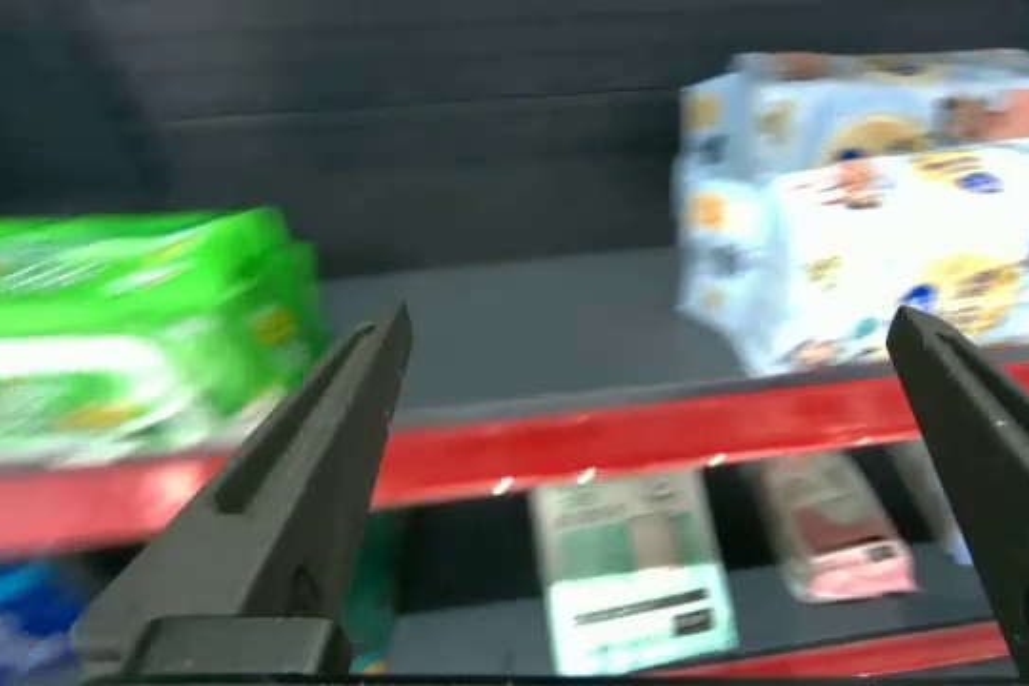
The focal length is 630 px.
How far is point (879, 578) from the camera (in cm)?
64.2
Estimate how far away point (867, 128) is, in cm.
39.1
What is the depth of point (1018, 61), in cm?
40.8
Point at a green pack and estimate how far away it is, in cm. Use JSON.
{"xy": [141, 353], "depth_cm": 28.4}
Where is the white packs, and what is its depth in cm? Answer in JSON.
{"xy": [951, 229], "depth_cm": 27.6}
